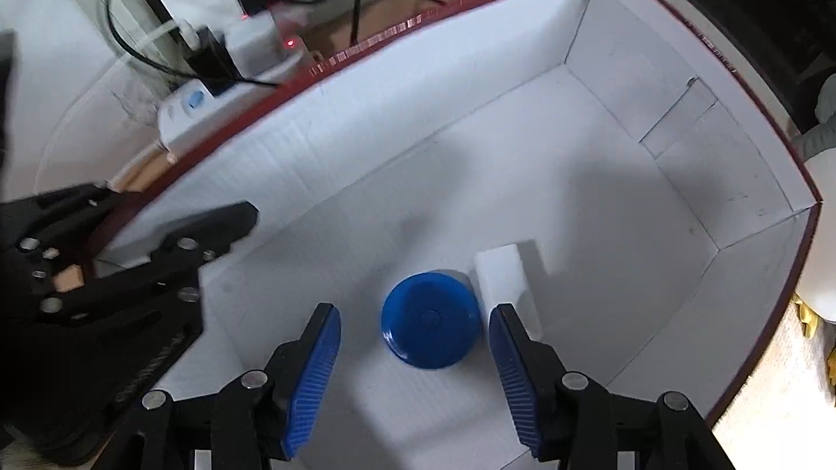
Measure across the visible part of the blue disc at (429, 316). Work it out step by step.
Physical span ≈ 5.0 cm
Opposite edges: (422, 272), (439, 370)
Span in the image = sqrt((439 - 422)^2 + (370 - 272)^2) = 99 px
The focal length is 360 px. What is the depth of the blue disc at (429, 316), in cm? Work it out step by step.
Depth = focal length * physical span / span in the image = 360 * 5.0 / 99 = 18.2 cm
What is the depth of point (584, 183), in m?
0.20
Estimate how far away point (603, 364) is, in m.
0.17
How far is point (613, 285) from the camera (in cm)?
18.3
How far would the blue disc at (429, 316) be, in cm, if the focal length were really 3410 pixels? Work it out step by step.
Depth = focal length * physical span / span in the image = 3410 * 5.0 / 99 = 172.2 cm
